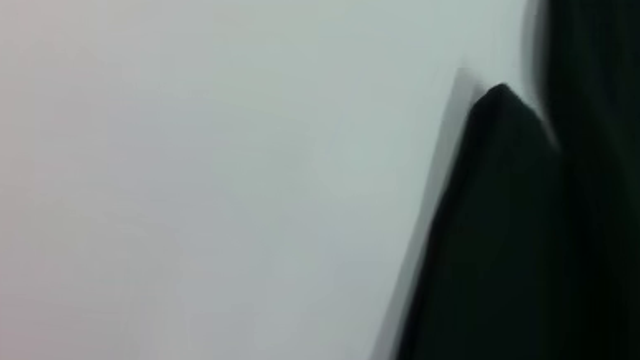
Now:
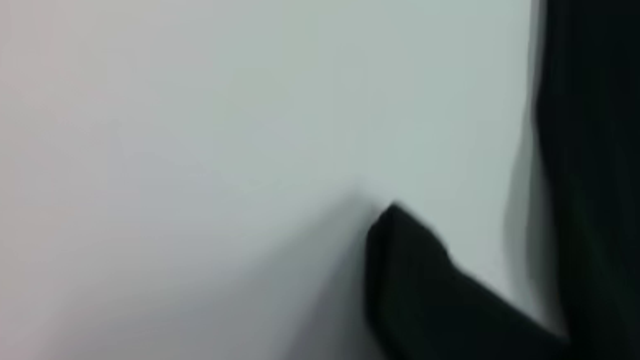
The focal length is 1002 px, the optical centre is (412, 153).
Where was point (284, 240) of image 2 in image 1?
[292, 0]
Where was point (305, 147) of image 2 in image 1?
out of view
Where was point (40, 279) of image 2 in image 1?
out of view
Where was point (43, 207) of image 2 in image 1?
out of view
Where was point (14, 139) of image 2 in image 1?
out of view
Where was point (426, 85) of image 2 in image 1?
out of view
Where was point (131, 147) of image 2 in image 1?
out of view
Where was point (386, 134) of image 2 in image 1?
out of view
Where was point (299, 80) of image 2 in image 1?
out of view
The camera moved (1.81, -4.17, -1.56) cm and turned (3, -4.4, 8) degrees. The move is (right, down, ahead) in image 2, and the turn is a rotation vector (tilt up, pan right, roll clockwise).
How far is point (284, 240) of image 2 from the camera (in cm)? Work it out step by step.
Same point in image 1: (292, 0)
Lens distortion: small
With the camera's turn undone = (292, 0) rotated by (-3, 4.4, -8) degrees = (354, 67)
Parallax in y = 67 - 240 = -173 px
Pixels from centre = 67 - 153 = -86 px
Depth = (focal length * move down - pixels from centre * move ahead) / parallax = (1002 * (-4.17) - (-86) * (-1.56)) / (-173) = (-4178.34 - 134.16) / (-173) = -4312.5 / (-173) = 24.9 cm
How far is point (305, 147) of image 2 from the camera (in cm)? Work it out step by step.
Same point in image 1: out of view, so can't triangulate
Depth: about 26.4 cm
